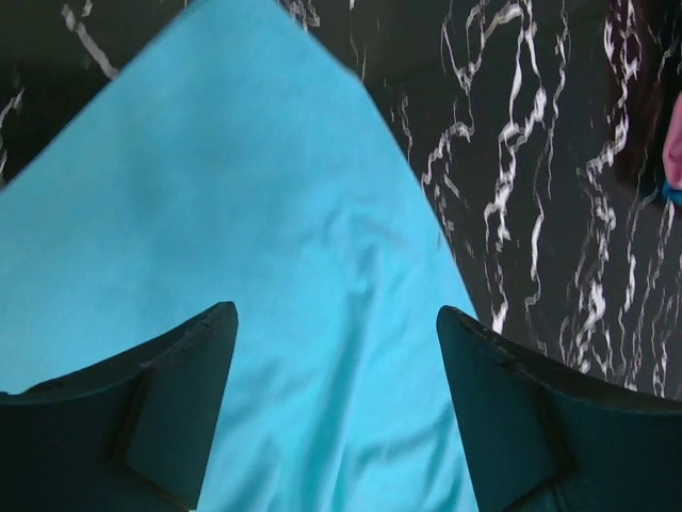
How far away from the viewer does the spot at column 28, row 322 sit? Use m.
0.176m
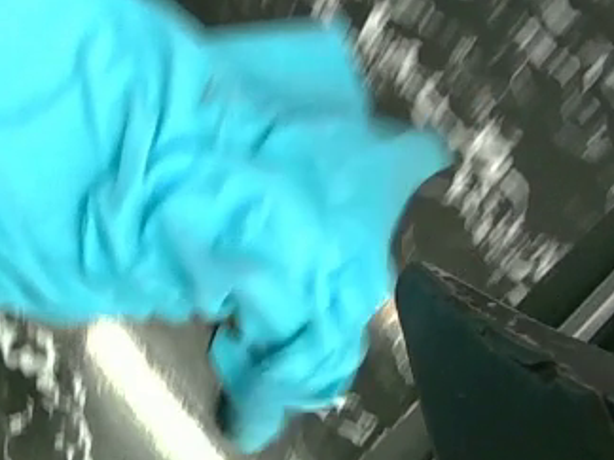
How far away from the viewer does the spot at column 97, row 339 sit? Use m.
0.413m
